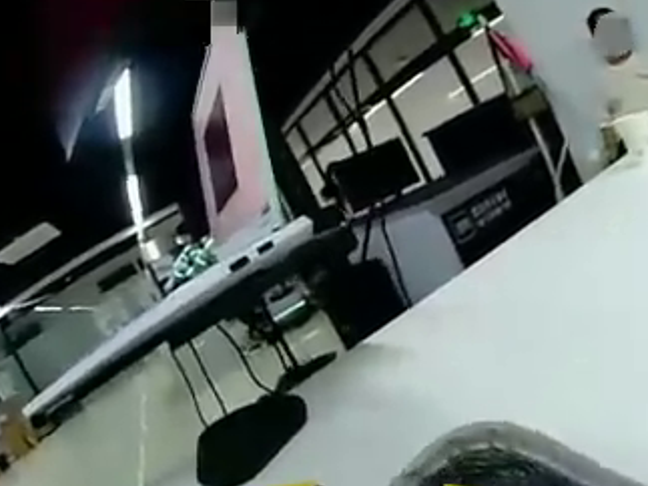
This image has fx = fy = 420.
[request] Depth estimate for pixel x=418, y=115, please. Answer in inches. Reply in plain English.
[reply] Pixel x=418, y=115 is at a depth of 161.0 inches.
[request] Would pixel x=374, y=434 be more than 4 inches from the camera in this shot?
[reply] yes
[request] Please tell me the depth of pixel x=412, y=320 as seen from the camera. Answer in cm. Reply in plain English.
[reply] Seen from the camera, pixel x=412, y=320 lies at a depth of 40.8 centimeters.
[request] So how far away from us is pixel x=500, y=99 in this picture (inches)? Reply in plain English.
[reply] Relative to the camera, pixel x=500, y=99 sits at a depth of 114.2 inches.
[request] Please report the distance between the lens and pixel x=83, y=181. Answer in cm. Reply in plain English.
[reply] The estimated depth of pixel x=83, y=181 from the camera is 422.0 centimeters.
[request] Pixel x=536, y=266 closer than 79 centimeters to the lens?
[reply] yes
